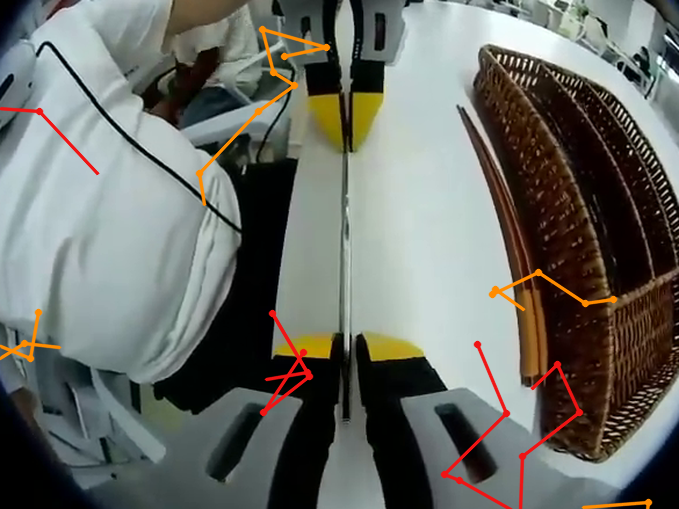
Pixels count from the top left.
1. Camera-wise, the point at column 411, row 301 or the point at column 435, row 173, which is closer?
point at column 411, row 301
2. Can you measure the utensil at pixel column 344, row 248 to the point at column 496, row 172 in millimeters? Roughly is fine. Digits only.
123
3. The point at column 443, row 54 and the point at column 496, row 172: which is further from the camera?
point at column 443, row 54
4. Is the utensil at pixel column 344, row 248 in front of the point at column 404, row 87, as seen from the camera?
Yes
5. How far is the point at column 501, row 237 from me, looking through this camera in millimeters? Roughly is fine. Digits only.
134
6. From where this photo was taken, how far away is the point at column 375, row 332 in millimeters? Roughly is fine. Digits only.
124
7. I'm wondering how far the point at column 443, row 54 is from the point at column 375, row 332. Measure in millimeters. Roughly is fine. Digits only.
333
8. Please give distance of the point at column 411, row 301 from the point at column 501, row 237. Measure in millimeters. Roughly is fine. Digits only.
74
